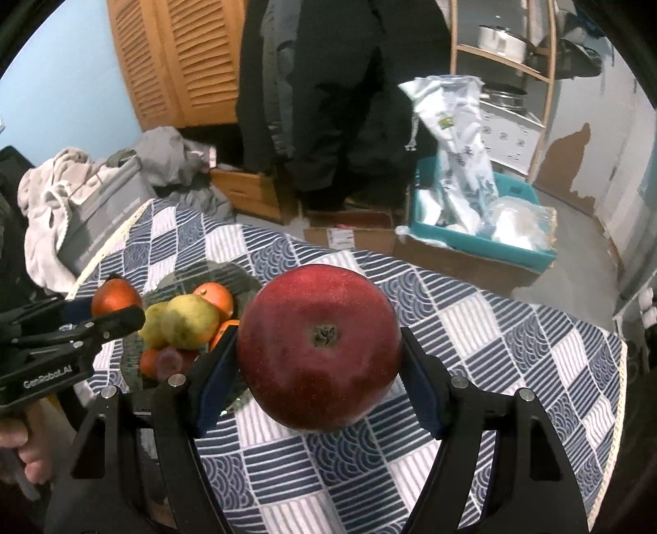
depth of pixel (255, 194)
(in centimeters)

89.4

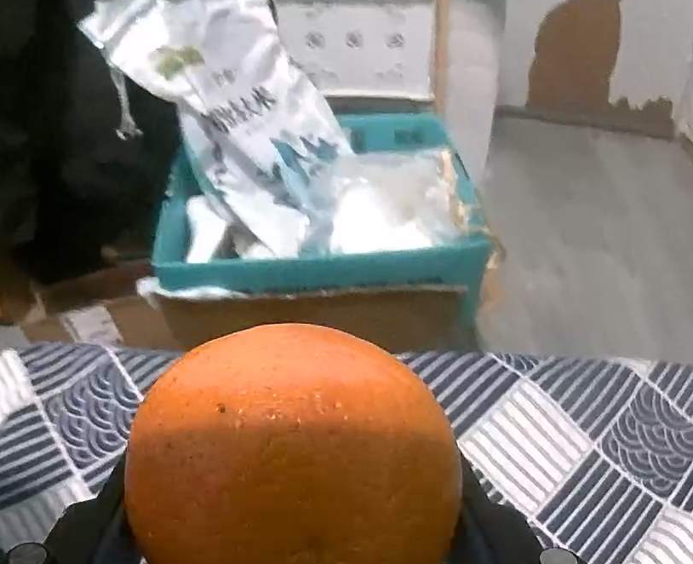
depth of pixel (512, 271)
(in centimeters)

105.9

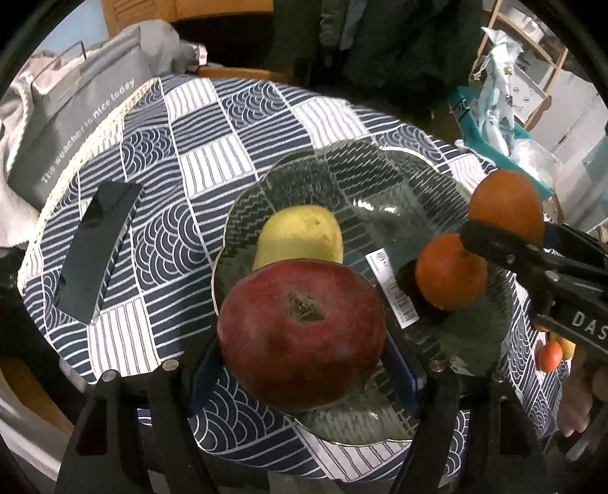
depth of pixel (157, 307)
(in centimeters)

16.7

